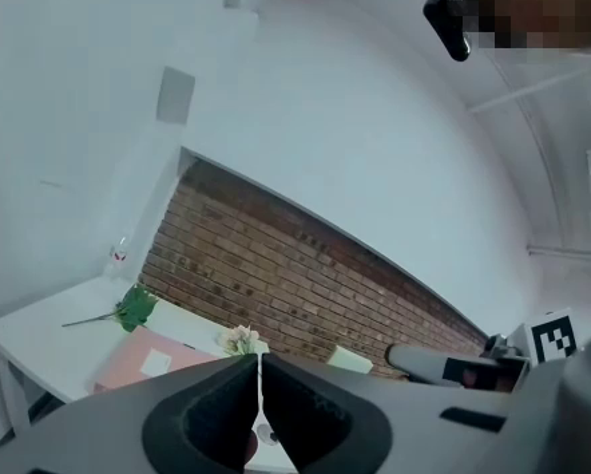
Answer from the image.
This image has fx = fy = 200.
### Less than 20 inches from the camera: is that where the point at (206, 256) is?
no

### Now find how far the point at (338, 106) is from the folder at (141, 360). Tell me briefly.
Roughly 53.0 inches.

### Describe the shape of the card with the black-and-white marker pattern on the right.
The card with the marker pattern is roughly square.

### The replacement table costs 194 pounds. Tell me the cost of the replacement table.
The replacement table costs 194 pounds.

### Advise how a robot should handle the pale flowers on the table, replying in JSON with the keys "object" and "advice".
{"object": "pale flowers", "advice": "Grip gently and low down, keeping the jaws off the petals so they aren't crushed."}

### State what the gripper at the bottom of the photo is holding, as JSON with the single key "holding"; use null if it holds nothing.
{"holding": null}

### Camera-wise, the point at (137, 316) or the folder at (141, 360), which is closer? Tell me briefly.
Pretty sure it's the folder at (141, 360).

